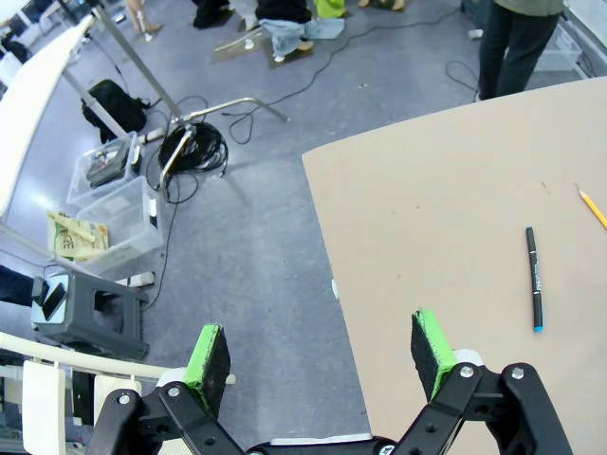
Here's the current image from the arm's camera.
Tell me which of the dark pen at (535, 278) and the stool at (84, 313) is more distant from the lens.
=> stool
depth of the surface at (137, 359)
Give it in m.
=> 1.41
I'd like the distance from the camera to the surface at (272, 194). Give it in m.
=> 1.58
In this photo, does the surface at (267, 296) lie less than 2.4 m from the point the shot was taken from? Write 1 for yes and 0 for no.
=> 1
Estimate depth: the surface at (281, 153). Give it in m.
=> 1.67
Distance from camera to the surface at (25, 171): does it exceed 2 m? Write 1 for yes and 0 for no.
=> 1
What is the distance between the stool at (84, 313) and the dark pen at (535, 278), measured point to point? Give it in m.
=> 1.40
